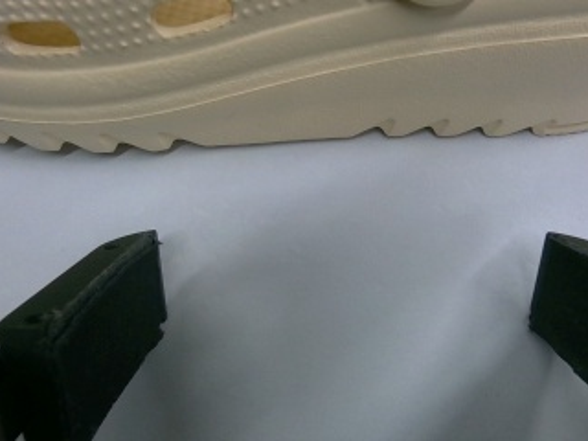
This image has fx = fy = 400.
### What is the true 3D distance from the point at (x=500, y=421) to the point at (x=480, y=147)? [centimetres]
7.8

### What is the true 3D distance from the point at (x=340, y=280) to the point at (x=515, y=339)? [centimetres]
4.8

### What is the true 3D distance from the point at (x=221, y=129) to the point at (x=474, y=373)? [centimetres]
9.7

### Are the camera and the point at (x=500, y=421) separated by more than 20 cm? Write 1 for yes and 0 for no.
0

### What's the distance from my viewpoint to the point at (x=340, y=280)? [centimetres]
10.8

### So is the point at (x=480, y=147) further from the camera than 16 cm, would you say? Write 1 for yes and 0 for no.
0

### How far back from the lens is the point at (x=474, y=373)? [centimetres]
9.6

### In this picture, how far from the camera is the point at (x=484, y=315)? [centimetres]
10.2

